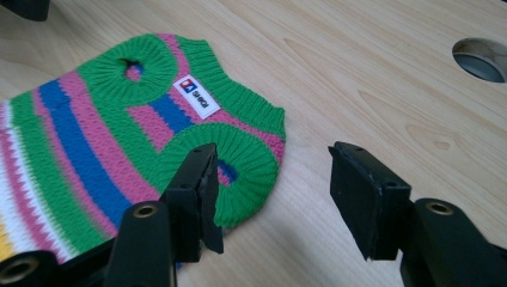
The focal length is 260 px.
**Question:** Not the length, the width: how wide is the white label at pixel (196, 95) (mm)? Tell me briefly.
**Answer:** My estimate is 13 millimeters.

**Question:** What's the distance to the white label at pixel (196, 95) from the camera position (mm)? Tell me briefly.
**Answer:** Roughly 177 millimeters from the viewpoint.

